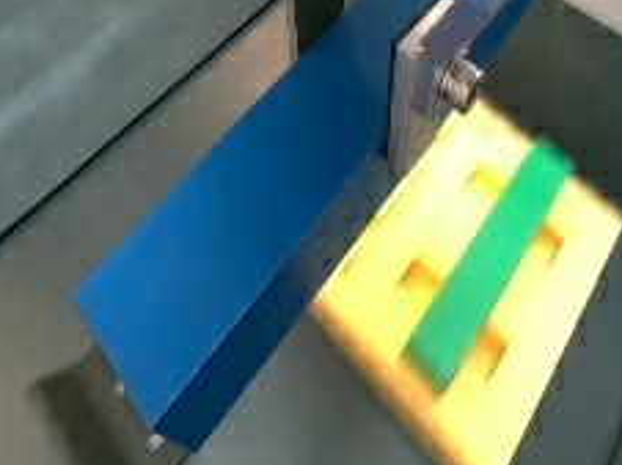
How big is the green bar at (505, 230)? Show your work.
Physical size ≈ 20.0 cm
Edges: (423, 370), (553, 150)
Size in pixels = √((553 − 423)² + (370 − 150)²) = 256 px
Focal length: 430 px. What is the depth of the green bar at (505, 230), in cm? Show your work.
Distance from the camera = focal length × physical size / size in pixels = 430 × 20.0 / 256 = 33.6 cm
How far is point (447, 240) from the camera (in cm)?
38.9
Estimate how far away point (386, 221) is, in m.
0.399
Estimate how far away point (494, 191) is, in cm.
42.1
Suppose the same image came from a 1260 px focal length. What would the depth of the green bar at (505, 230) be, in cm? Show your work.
Distance from the camera = focal length × physical size / size in pixels = 1260 × 20.0 / 256 = 98.4 cm
